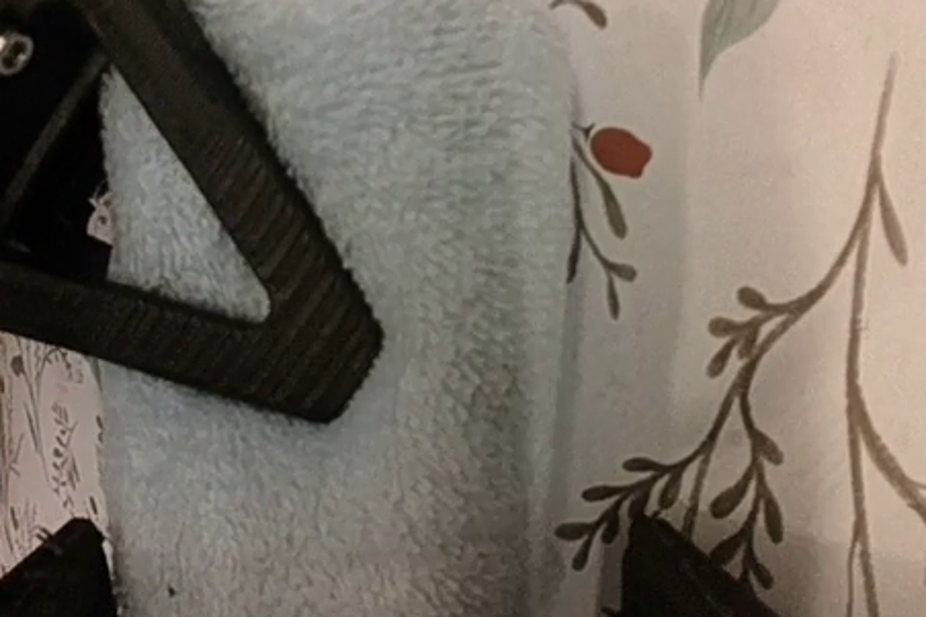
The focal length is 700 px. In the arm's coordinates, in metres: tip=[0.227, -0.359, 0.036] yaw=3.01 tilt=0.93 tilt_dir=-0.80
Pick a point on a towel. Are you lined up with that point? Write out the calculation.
Towel: pixel (355, 562)
Going straight down, the gripper lands at: (367, 562)
Gap right in the picture ≈ 0.006 m
Gap up in the picture ≈ 0.005 m
Picture right, in the arm's axes = (cos(yaw), sin(yaw)) = (cos(3.01), sin(3.01)) = (-0.991, 0.131)
Picture up, in the arm's axes = (-sin(yaw), cos(yaw)) = (-0.131, -0.991)
Move = gap right * picture right + gap up * picture up = 0.006 * (-0.991, 0.131) + 0.005 * (-0.131, -0.991) = (-0.007, -0.004) m
New position = tip + move = (0.227, -0.359) + (-0.007, -0.004) = (0.220, -0.363) m
Length of the move = sqrt((-0.007)^2 + (-0.004)^2) = 0.008 m
Lined up (within 0.02 m)? 0.008 < 0.02, so yes
